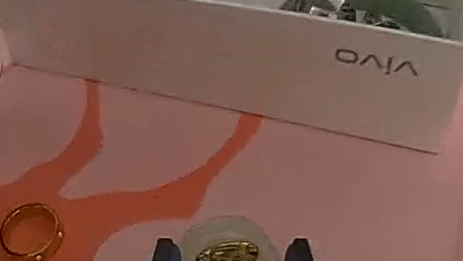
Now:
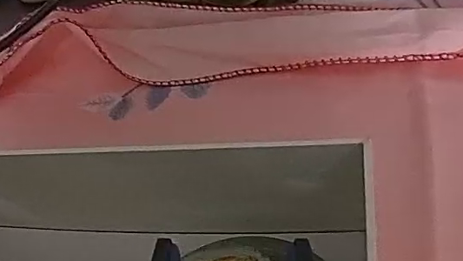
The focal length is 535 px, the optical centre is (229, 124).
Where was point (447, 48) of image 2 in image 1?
out of view
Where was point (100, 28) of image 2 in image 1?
out of view
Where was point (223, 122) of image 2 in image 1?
out of view
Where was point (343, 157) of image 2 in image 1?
out of view
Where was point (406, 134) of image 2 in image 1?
out of view
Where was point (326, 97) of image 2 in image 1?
out of view
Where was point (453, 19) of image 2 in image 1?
out of view
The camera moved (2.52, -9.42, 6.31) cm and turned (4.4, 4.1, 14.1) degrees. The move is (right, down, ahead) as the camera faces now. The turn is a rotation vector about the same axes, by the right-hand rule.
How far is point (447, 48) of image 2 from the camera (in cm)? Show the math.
Match in image 1: out of view, so can't triangulate
Estimated depth ≈ 22.5 cm
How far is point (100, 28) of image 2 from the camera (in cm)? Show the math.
Match in image 1: out of view, so can't triangulate
Estimated depth ≈ 26.8 cm
